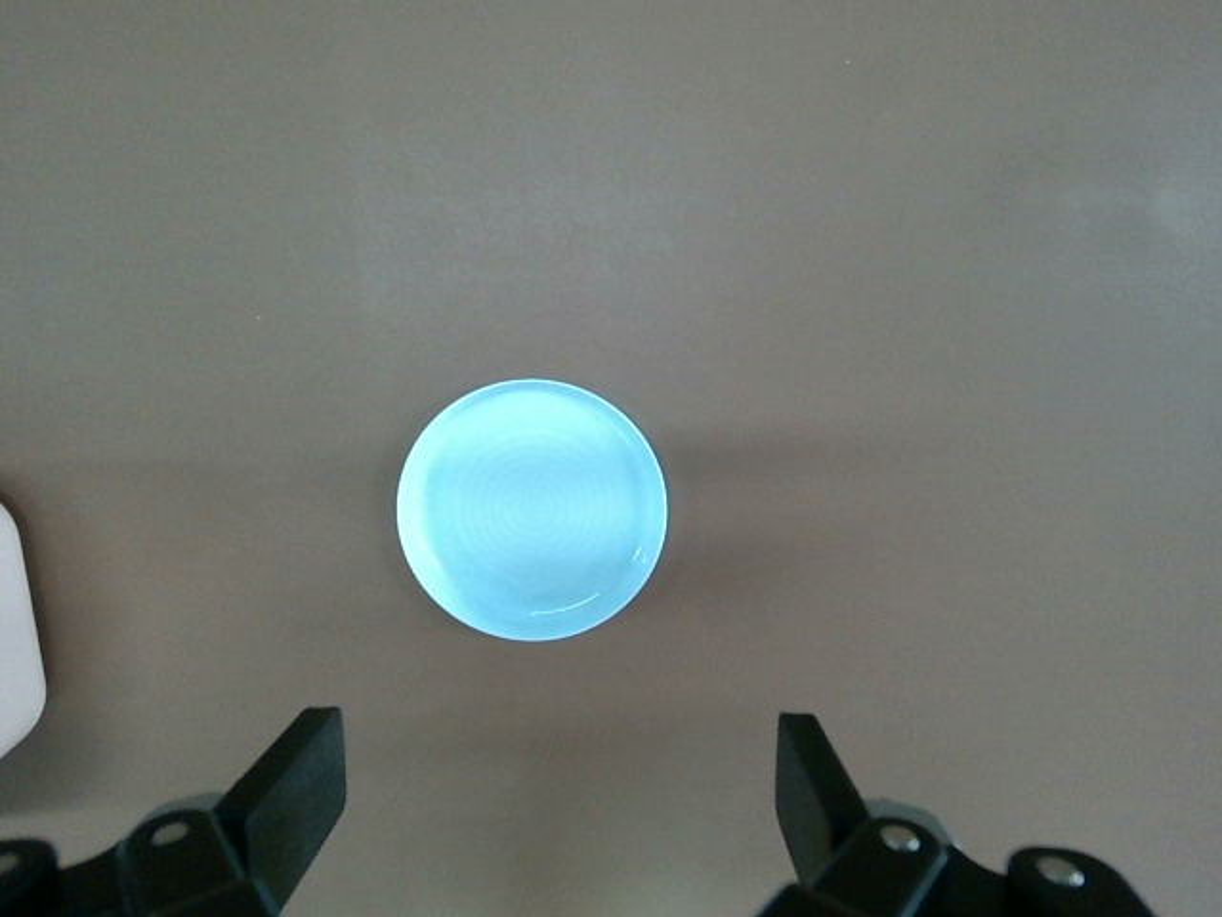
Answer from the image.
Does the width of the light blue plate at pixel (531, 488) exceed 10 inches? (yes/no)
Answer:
No
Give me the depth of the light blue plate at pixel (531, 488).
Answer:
That's 51.8 centimetres.
